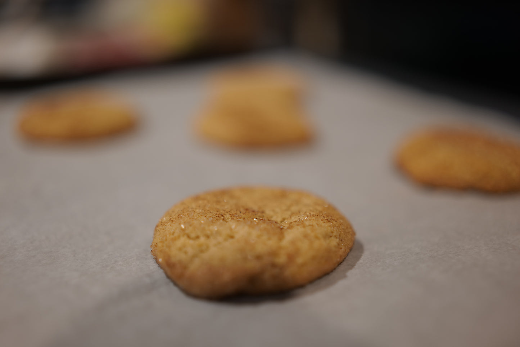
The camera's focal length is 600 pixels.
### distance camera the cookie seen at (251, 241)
roughly 19.9 centimeters

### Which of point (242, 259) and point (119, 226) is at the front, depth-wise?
point (242, 259)

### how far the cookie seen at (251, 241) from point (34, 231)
roughly 8.9 centimeters

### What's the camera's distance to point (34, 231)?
roughly 23.1 centimeters

